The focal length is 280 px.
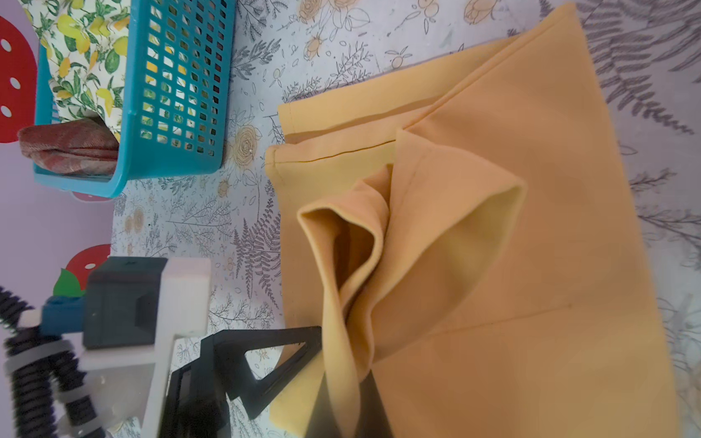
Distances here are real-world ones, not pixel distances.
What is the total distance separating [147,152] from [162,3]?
0.120 metres

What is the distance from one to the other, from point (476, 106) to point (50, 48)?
479 mm

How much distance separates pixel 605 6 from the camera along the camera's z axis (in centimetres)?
14.3

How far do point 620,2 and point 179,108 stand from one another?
32.3 cm

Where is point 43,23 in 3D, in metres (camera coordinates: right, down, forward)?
(-0.395, -0.235, 0.359)

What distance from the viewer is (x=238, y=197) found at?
12.05 inches

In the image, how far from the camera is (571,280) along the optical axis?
140 mm

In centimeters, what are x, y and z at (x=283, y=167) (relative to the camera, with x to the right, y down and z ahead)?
(-6.2, -4.5, 26.0)

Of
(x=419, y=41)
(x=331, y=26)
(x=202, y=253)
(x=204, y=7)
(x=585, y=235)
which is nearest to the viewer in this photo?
(x=585, y=235)

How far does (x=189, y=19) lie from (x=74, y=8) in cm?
17.0

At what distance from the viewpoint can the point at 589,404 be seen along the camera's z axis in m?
0.134

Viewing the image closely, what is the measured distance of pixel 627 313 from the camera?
131 mm

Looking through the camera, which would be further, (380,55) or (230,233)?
(230,233)

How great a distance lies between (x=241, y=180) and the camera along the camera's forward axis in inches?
12.00

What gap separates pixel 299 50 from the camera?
0.861 feet

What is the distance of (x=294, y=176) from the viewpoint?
0.254m

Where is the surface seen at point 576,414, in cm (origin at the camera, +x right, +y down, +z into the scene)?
(10.9, 8.8, 13.6)

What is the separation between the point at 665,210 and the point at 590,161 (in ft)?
0.118

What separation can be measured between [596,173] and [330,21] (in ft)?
0.724

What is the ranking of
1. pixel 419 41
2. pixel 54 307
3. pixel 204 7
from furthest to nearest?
1. pixel 204 7
2. pixel 419 41
3. pixel 54 307

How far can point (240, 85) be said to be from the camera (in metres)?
0.311

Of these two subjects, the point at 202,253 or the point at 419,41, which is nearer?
the point at 419,41

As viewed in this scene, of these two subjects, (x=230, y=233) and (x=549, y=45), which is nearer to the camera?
(x=549, y=45)
